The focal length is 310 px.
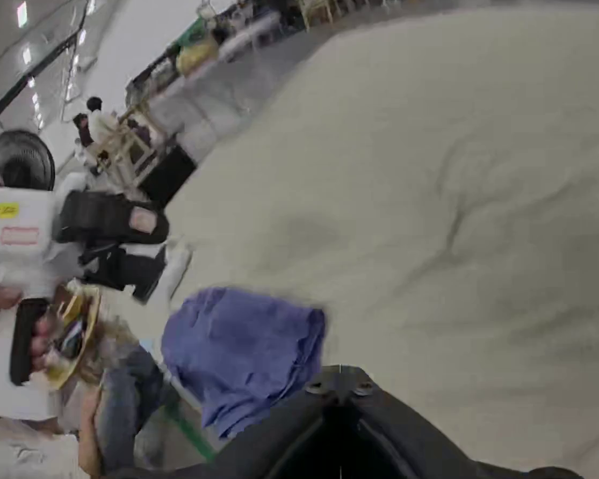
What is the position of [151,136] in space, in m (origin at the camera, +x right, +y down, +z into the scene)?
(-2.011, -1.351, 3.682)

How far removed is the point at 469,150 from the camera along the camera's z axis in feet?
1.393

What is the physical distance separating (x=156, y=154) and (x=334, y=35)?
308.6 cm

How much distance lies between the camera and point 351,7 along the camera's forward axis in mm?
4252

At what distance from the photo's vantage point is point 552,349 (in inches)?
8.49

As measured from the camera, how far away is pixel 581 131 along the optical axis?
31.9cm

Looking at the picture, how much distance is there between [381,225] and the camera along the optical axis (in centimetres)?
43.1

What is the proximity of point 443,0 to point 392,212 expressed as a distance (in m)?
4.149

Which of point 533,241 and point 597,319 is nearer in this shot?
point 597,319

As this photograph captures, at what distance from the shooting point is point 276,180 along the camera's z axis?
2.183 ft

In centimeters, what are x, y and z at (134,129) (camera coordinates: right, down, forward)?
(-210.5, -134.8, 336.0)

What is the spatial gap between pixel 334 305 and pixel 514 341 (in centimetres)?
22.5

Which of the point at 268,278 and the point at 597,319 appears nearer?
the point at 597,319

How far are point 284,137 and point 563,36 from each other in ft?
2.744

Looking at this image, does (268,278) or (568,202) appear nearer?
(568,202)

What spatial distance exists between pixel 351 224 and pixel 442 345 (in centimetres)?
23.5

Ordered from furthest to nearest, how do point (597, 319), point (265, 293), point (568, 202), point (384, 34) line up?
point (384, 34)
point (265, 293)
point (568, 202)
point (597, 319)

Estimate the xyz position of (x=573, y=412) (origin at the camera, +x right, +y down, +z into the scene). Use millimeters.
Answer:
(243, 163, 170)

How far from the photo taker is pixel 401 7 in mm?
3216

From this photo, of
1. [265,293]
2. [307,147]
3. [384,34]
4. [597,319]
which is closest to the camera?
[597,319]

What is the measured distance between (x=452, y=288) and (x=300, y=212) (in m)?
0.308

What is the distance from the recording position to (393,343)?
319 millimetres

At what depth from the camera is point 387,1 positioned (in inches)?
144.02
